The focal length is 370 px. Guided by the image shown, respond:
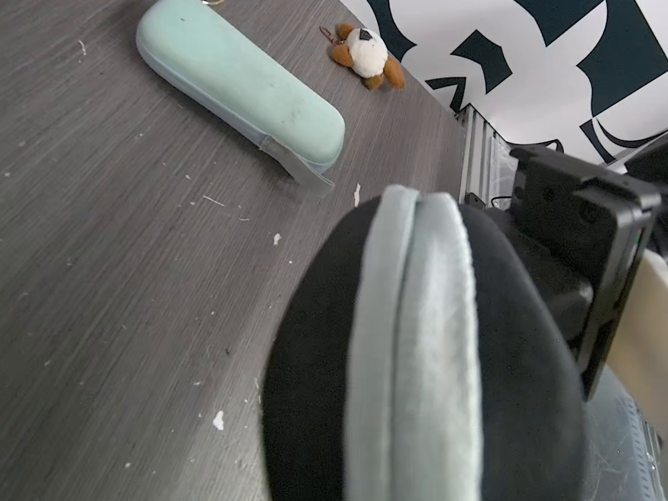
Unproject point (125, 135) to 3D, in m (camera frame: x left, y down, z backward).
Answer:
(0.147, -0.080, -0.309)

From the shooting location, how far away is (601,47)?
50.5 centimetres

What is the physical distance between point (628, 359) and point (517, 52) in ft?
1.943

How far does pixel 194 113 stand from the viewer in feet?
1.133

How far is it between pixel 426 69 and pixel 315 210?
0.412 meters

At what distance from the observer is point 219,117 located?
1.144 feet

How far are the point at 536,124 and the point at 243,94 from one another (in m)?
0.555

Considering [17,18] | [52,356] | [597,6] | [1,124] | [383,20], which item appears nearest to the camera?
[52,356]

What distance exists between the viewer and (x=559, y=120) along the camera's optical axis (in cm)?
61.2

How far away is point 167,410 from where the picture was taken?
10.30 inches

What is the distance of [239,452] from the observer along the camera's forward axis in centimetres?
27.3

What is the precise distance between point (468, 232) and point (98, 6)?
14.97 inches

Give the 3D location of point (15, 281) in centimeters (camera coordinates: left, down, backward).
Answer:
(16.9, 1.5, -24.8)

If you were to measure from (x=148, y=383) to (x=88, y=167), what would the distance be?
141mm

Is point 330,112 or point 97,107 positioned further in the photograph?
point 330,112

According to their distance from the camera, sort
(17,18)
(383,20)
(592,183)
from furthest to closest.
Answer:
(383,20)
(17,18)
(592,183)

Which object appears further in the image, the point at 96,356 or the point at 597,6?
the point at 597,6

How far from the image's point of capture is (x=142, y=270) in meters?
0.282

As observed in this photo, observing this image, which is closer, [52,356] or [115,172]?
[52,356]

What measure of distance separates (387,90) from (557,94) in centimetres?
32.1

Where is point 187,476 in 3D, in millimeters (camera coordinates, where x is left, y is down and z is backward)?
(83, 126, -255)

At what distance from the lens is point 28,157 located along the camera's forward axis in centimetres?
27.3

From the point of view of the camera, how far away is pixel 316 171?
35.6 centimetres
